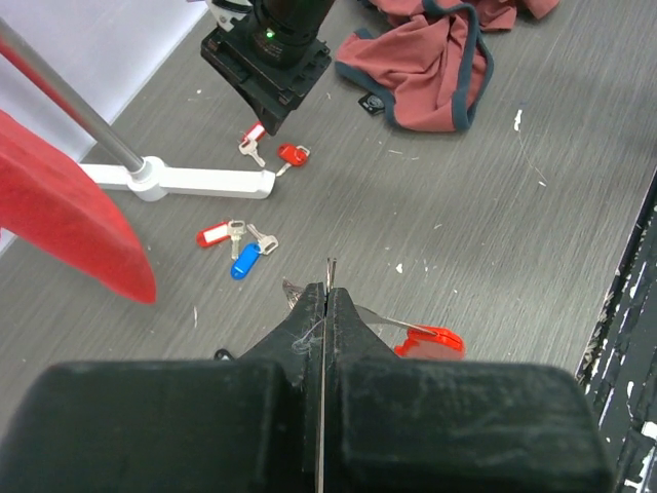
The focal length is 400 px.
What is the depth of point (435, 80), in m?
0.511
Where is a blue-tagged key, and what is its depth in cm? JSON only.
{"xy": [249, 256], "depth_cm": 47.7}
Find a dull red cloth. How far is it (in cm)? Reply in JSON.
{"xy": [53, 205], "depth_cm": 25.8}
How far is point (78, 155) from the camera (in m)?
0.621
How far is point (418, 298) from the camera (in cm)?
42.1
